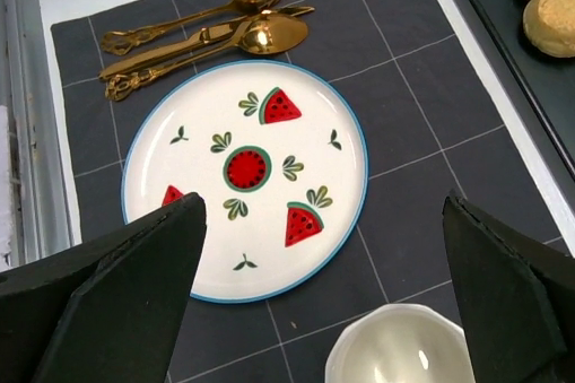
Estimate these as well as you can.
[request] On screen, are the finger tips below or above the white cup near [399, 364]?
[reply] above
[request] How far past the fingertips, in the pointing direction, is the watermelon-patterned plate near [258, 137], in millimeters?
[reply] 173 mm
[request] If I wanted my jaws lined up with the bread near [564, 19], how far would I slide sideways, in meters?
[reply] 0.184 m to the right
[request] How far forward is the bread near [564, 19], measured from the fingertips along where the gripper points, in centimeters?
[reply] 23.0 cm
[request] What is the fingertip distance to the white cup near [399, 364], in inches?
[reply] 5.7 in
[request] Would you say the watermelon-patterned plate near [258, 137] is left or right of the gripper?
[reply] left
